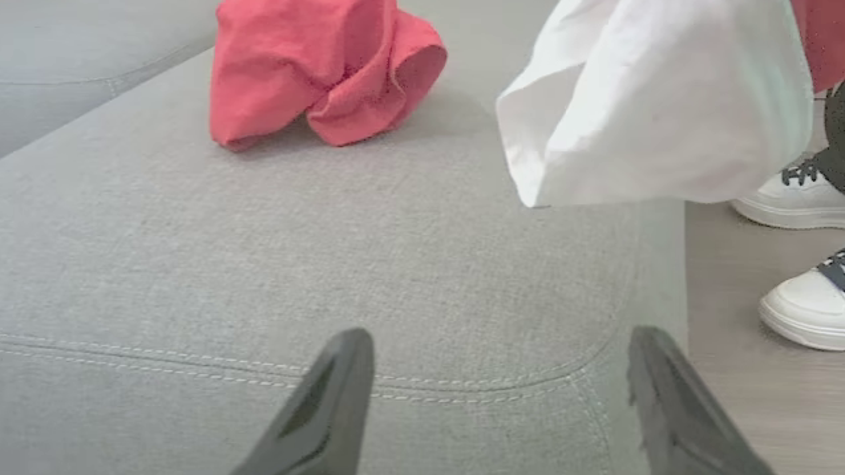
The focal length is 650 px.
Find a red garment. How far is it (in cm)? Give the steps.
Location: (331, 59)
Endpoints: (216, 49), (445, 62)
Apparent span = √((445 - 216)² + (62 - 49)²) = 229 px
Actual span ≈ 13.8 cm
Distance = focal length × actual span / apparent span = 650 × 13.8 / 229 = 39.2 cm
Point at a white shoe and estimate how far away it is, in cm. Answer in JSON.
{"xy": [833, 311], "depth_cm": 77.7}
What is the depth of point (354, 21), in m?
0.39
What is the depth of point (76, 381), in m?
0.32
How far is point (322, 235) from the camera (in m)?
0.35
